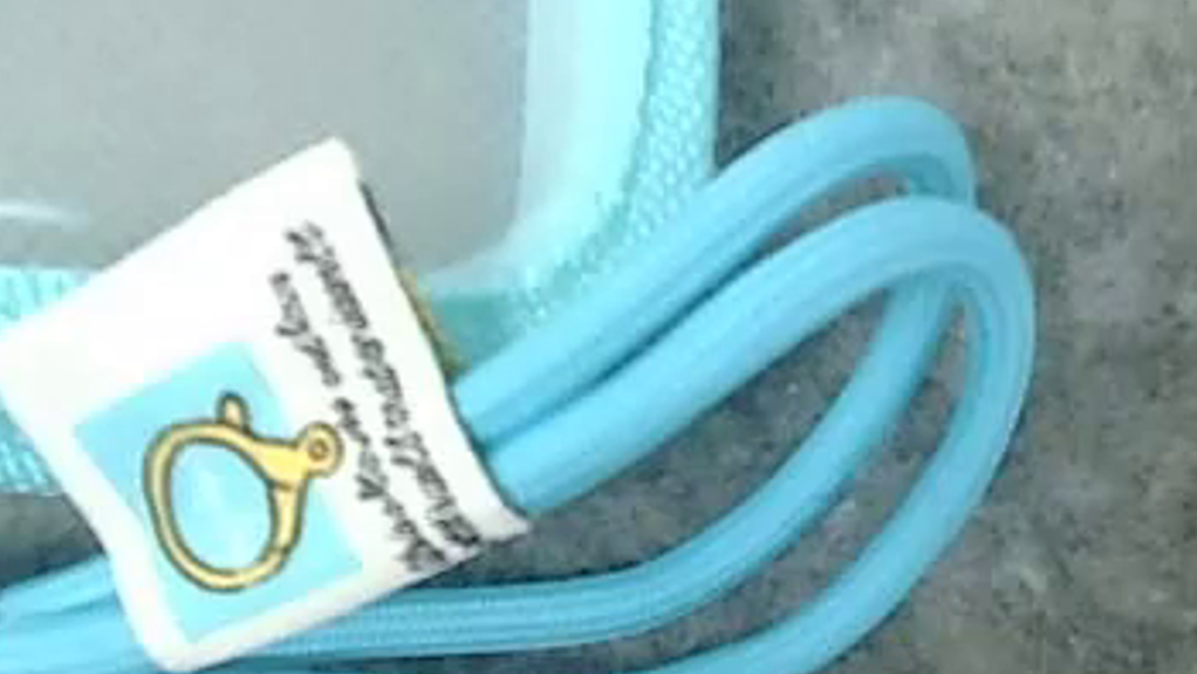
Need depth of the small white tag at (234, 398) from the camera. 0.10 m.
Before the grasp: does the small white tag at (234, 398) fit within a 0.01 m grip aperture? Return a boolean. False
